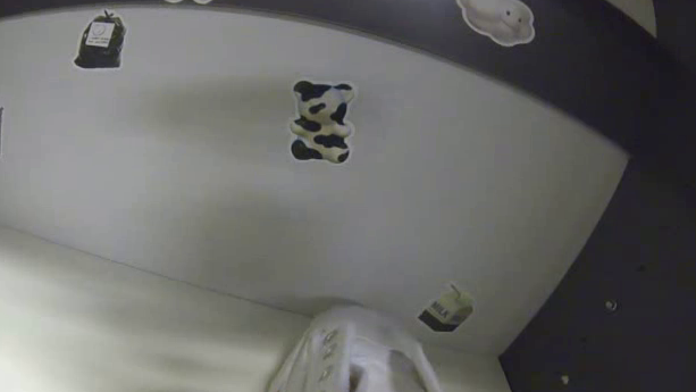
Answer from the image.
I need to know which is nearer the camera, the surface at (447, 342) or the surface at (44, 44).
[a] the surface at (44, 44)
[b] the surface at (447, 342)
[a] the surface at (44, 44)
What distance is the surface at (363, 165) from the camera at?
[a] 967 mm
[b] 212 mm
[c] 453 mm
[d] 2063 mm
[b] 212 mm
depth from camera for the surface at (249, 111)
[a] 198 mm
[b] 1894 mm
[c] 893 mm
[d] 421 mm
[a] 198 mm
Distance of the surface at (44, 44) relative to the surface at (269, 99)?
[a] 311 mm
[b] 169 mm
[b] 169 mm
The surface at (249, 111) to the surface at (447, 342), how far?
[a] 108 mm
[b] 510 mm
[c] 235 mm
[c] 235 mm
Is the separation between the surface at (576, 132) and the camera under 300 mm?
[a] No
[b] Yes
[b] Yes
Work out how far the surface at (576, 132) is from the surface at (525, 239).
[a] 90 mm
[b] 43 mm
[a] 90 mm
